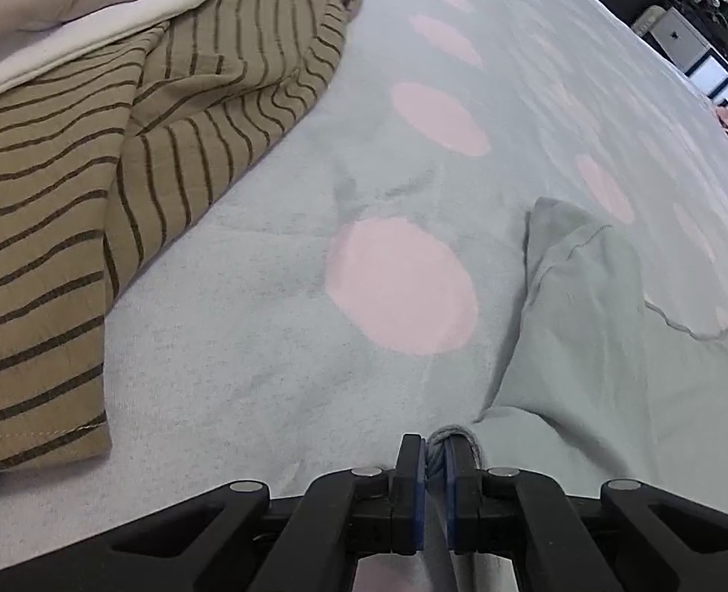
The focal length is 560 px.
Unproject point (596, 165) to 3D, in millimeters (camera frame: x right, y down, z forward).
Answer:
(202, -117, 448)

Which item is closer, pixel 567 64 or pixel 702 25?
pixel 567 64

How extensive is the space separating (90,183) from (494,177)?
24.5 centimetres

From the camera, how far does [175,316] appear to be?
0.562 ft

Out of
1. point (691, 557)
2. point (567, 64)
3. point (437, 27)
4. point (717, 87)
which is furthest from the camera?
point (717, 87)

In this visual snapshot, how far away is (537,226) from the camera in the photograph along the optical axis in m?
0.299

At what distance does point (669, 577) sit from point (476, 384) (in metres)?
0.162

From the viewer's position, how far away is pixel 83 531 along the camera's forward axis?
0.402 ft

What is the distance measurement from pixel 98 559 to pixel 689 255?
1.735 feet

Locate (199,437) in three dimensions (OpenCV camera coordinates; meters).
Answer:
(-0.049, 0.041, 0.154)

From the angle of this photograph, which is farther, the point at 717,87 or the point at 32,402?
the point at 717,87

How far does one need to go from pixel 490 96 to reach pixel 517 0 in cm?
43.1

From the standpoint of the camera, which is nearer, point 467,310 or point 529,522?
point 529,522

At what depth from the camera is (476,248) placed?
275mm

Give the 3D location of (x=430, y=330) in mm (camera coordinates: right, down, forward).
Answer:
(27, 14, 225)

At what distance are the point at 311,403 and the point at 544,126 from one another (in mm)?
353

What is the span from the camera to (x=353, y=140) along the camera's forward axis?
273 millimetres

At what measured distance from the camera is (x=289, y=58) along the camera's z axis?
0.260 m

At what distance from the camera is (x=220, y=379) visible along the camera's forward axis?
6.61 inches

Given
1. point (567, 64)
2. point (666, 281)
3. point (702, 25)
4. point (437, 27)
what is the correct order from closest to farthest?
point (666, 281)
point (437, 27)
point (567, 64)
point (702, 25)

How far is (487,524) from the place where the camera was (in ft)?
0.304

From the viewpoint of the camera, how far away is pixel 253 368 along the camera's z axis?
0.176 meters

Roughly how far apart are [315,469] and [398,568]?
0.131ft
